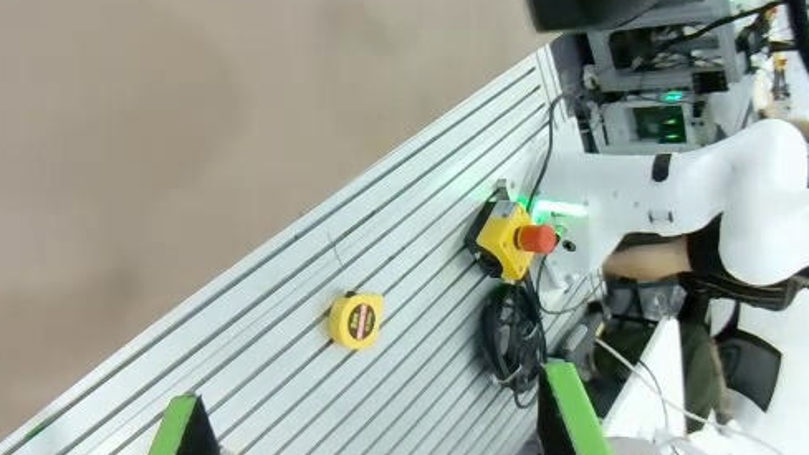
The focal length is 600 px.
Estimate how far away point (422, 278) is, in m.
0.73
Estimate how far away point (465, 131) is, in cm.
77.3
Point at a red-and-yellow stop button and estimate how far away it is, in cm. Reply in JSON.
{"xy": [516, 240], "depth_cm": 76.1}
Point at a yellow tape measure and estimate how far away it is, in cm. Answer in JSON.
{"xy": [356, 320], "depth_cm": 63.6}
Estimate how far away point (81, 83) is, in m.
0.31
